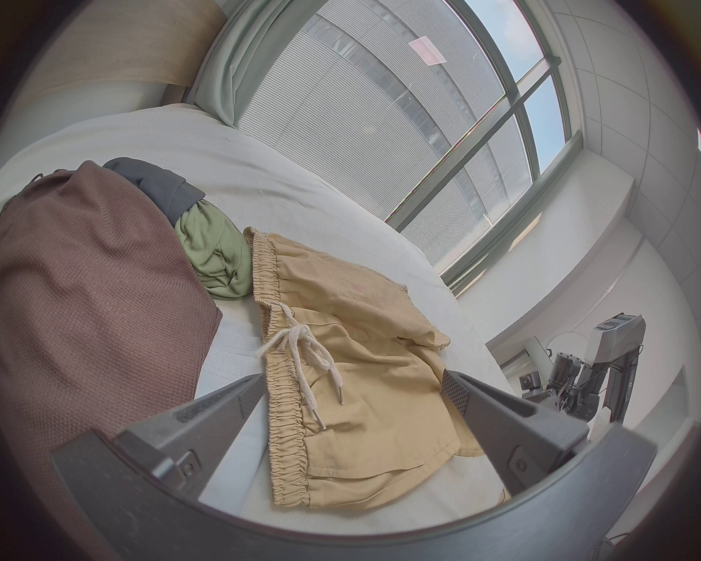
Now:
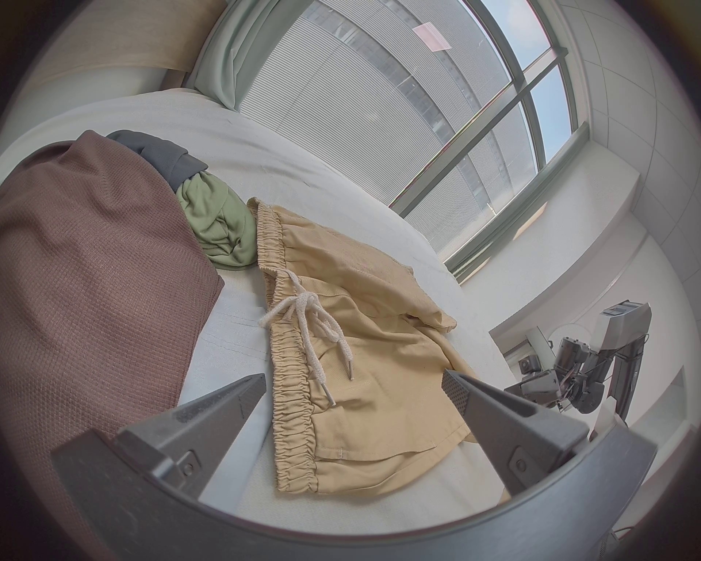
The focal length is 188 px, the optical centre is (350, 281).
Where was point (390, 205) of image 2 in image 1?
[387, 219]
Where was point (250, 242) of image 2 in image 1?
[246, 274]
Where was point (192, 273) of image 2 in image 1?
[193, 307]
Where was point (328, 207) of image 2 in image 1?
[323, 228]
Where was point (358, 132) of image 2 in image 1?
[354, 148]
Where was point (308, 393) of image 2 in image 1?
[300, 418]
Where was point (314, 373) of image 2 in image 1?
[306, 400]
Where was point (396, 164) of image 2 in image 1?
[392, 179]
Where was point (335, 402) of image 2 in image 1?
[326, 426]
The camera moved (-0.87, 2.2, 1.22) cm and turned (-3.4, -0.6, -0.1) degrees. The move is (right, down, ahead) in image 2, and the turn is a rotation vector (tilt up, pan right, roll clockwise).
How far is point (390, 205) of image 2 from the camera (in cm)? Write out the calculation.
Match in image 1: (387, 219)
Lens distortion: small
With the camera's turn undone = (387, 219) rotated by (3.4, 0.6, 0.1) degrees = (390, 206)
Shift in y = 206 - 205 = 1 px, too small to triangulate
Depth by eye: about 143.7 cm
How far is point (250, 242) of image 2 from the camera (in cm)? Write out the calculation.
Match in image 1: (246, 274)
Lens distortion: too large to triangulate
Depth by eye: about 18.6 cm
